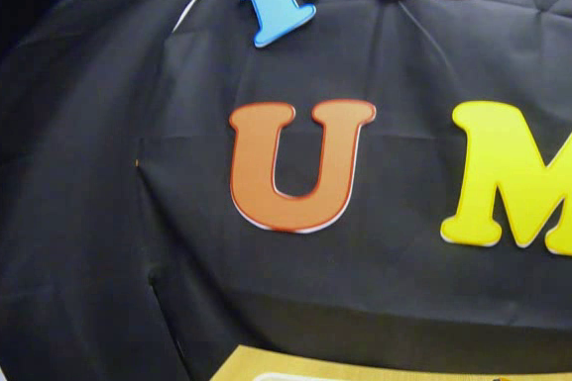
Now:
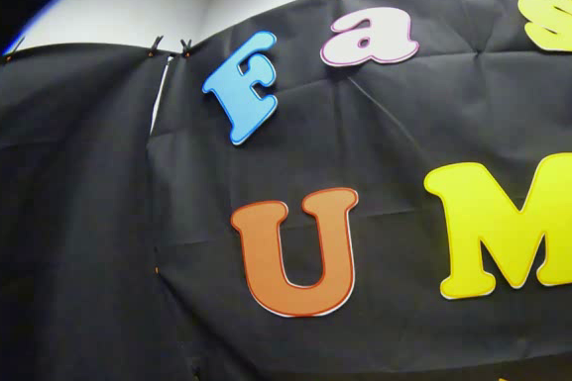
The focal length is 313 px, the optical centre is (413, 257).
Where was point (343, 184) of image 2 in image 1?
[363, 98]
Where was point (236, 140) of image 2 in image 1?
[260, 42]
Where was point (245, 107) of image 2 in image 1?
[279, 13]
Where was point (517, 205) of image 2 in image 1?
[545, 160]
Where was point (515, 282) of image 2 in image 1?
[522, 240]
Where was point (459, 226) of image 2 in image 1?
[478, 165]
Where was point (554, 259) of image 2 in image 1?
[567, 226]
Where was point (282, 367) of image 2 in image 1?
[245, 286]
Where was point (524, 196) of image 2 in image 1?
[554, 153]
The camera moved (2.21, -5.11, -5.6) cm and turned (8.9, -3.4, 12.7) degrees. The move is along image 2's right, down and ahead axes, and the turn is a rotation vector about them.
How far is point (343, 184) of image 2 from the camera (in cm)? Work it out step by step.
In image 1: (363, 98)
Lens distortion: too large to triangulate
Depth ≈ 57.3 cm
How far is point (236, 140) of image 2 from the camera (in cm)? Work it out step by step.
In image 1: (260, 42)
Lens distortion: too large to triangulate
Depth ≈ 56.6 cm
